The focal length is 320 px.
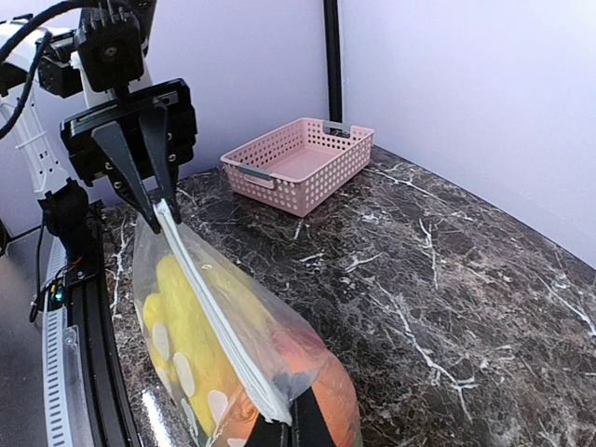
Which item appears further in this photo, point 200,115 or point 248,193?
point 200,115

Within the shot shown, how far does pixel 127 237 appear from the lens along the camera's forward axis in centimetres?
57.3

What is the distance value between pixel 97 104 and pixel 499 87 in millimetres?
640

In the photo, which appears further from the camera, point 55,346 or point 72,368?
point 55,346

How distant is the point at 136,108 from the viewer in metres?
0.19

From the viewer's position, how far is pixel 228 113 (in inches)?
30.95

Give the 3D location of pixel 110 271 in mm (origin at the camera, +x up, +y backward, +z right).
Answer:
(-82, -493, -312)

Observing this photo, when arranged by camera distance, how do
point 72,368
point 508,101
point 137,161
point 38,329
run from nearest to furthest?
point 137,161 → point 72,368 → point 38,329 → point 508,101

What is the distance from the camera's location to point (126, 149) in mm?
179

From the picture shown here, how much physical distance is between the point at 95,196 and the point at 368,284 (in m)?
0.68

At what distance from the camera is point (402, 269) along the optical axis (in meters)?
0.45

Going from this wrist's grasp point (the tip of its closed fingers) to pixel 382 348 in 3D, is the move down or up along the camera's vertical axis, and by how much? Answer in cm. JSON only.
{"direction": "down", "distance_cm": 9.6}

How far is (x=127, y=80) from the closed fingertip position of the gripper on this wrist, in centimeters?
18.8

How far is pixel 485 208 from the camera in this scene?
0.56 meters

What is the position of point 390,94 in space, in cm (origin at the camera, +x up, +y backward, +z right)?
(33.2, -74.3, 25.9)

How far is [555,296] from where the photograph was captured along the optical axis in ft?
1.18

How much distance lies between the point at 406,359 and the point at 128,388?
0.34 meters

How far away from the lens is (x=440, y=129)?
2.140 feet

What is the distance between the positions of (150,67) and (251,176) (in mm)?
367

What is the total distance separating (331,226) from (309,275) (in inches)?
4.79

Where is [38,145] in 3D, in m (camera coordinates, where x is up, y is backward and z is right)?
(0.127, -0.394, -0.405)

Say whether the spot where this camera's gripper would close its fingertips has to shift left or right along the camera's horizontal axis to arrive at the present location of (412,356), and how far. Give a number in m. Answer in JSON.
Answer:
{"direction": "right", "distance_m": 0.144}

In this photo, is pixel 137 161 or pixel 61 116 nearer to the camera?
pixel 137 161

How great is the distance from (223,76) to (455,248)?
0.65 metres

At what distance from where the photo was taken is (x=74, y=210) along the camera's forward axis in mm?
464

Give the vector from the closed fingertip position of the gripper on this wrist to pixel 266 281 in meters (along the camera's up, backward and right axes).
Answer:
(-0.031, -0.363, -0.033)

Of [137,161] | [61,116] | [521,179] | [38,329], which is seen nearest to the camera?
[137,161]
